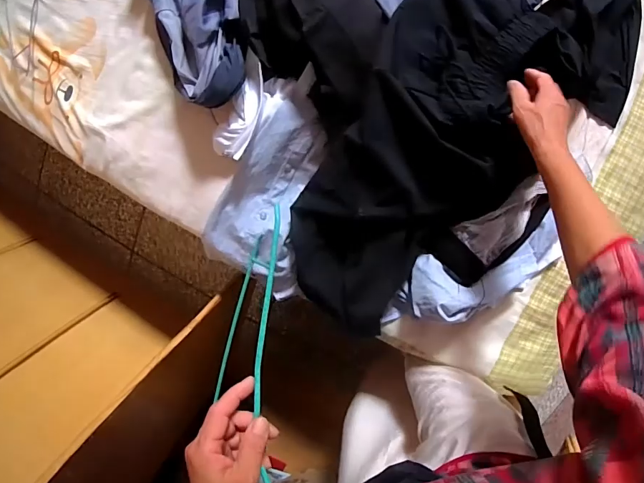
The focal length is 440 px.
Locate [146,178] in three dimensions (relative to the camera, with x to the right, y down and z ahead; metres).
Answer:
(-0.314, -0.108, 0.731)

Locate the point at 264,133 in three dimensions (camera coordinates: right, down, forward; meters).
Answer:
(-0.086, -0.157, 0.626)

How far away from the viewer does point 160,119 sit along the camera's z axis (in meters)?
0.690

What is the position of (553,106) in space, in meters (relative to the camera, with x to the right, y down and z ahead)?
(0.258, -0.153, 0.426)

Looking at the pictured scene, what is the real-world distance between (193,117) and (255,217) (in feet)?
0.640

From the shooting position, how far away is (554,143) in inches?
16.33

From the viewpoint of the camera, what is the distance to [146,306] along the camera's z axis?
1307 millimetres

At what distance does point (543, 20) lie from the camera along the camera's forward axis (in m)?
0.505

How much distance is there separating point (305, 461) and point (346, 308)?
2.997 ft

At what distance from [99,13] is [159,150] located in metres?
0.311

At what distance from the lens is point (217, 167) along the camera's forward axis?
0.690 meters

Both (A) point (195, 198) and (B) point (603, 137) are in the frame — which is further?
(A) point (195, 198)

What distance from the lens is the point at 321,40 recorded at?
51.1cm

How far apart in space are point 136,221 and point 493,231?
1113 mm

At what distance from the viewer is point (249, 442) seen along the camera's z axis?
333 millimetres

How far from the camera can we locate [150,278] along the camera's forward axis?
1.348 m

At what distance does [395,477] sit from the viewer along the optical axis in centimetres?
48.7

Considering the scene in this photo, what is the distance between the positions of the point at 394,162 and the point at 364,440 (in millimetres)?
515

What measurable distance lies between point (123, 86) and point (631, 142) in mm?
867
